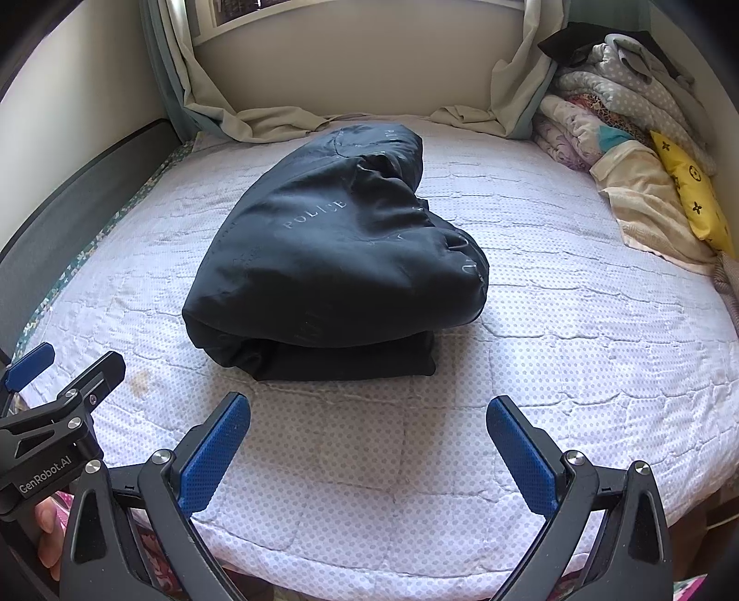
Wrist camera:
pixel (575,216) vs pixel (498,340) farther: pixel (575,216)
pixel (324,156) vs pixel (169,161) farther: pixel (169,161)
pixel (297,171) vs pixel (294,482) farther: pixel (297,171)
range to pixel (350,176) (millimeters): 221
